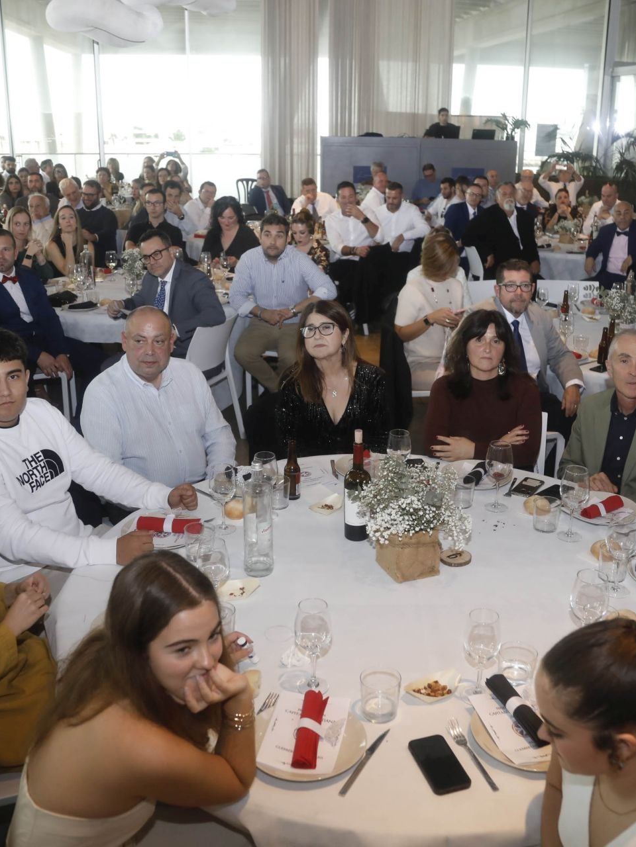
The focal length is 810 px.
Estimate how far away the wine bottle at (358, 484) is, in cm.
250.2
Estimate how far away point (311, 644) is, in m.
1.899
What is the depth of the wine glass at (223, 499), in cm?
267.8
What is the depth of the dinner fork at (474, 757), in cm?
170.6
